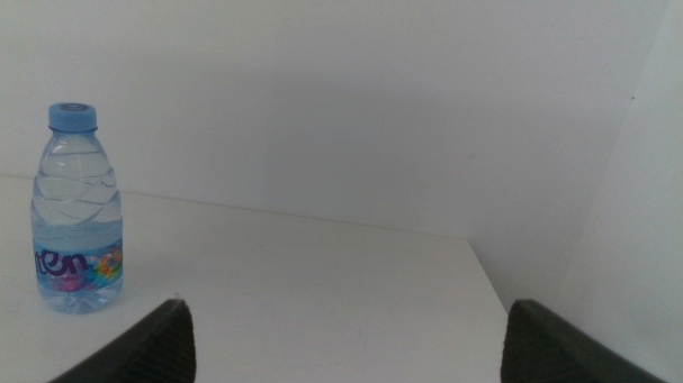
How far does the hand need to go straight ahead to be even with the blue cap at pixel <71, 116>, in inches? The along-axis distance from the fingertips to the blue cap at pixel <71, 116> works out to 10.4 in.
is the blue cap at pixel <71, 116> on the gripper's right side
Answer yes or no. no
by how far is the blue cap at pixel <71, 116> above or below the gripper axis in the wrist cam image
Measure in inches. The up/down offset of the blue cap at pixel <71, 116> from the tool axis, in the gripper frame, is 0.2 in up.
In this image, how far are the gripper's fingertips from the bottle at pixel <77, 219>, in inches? The Euclidean distance from the gripper fingertips to the bottle at pixel <77, 219> is 12.7 in.
